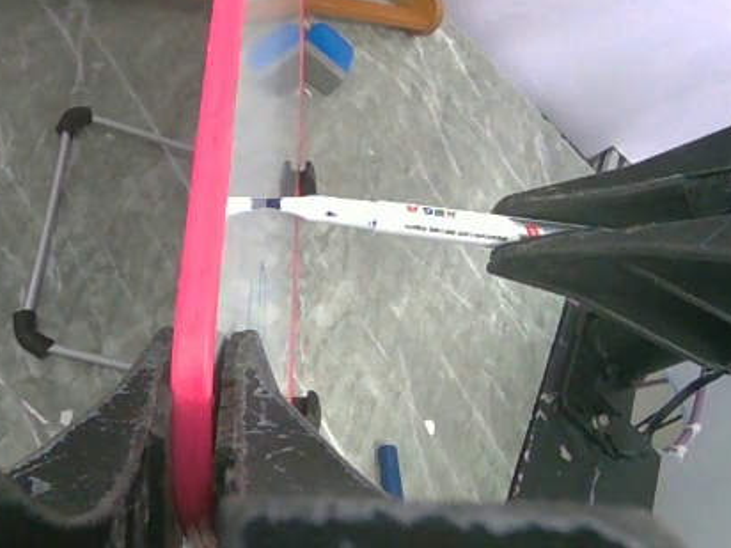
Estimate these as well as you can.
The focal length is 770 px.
additional distance the point at (x=581, y=376) beyond the point at (x=36, y=165): 23.1 cm
the point at (x=110, y=84) vs the point at (x=18, y=211) closest: The point at (x=18, y=211)
depth reading for the point at (x=394, y=266): 55.7 cm
measured depth of the point at (x=9, y=422): 33.1 cm
the point at (x=36, y=165) to the point at (x=623, y=304) dist: 30.6 cm
spatial distance the point at (x=394, y=266) to the point at (x=18, y=211): 27.0 cm
the point at (x=110, y=84) → the point at (x=9, y=422) length: 22.7 cm
